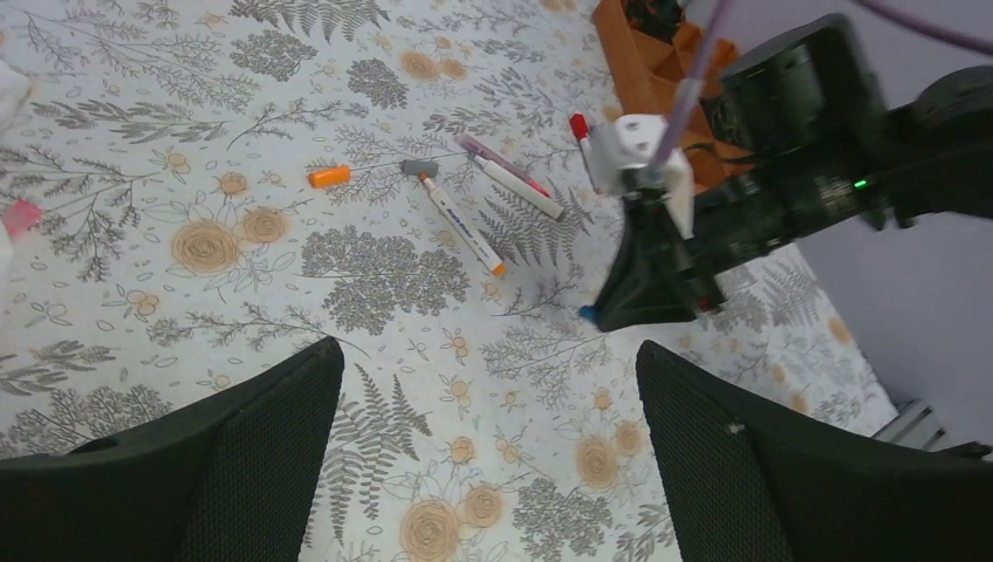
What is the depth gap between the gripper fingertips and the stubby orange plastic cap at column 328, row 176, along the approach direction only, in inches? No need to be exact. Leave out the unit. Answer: 9
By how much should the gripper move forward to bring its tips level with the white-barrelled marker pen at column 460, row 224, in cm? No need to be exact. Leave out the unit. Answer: 24
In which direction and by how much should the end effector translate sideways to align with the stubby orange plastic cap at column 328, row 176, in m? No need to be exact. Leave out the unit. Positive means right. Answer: -0.13
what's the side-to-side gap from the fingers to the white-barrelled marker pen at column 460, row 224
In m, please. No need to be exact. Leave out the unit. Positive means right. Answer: -0.03
